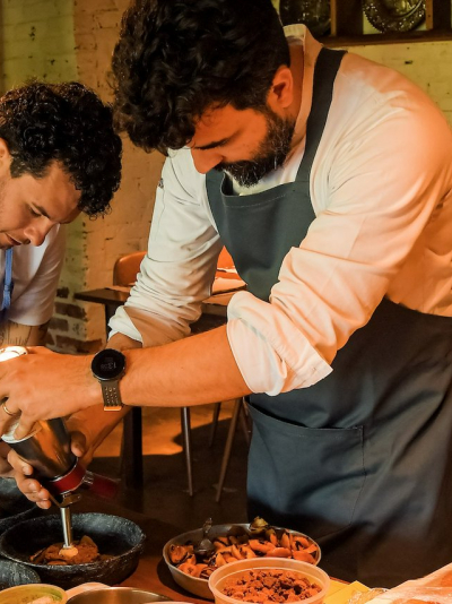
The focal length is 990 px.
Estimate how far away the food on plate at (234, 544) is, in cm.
156.4
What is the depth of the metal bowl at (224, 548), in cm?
148.1
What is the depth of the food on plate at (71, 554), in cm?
160.4
